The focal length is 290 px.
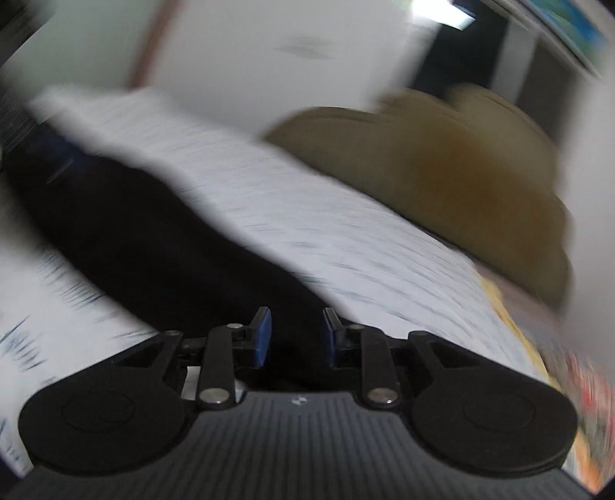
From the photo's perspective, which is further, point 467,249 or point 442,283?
point 467,249

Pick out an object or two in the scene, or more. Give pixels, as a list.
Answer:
- pants (154,239)

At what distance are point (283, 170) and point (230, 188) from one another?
0.280 m

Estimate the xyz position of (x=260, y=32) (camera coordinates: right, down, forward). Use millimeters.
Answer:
(-211, -1019, 1028)

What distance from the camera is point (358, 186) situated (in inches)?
44.50

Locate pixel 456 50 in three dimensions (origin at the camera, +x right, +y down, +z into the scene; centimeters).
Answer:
(74.2, -98.6, 99.3)

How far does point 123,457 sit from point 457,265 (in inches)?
29.80

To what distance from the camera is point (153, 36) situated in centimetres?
104.8

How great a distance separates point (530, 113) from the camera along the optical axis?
0.982 metres

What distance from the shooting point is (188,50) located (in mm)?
1086

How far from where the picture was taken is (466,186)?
1.060 meters

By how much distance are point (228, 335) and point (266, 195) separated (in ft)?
1.410

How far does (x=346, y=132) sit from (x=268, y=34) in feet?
2.044

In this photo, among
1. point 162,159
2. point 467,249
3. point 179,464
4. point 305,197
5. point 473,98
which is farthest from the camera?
point 467,249

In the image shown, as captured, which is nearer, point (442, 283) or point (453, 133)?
point (442, 283)

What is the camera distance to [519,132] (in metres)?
0.926

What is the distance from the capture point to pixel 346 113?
3.421 ft

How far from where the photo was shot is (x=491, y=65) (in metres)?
0.978
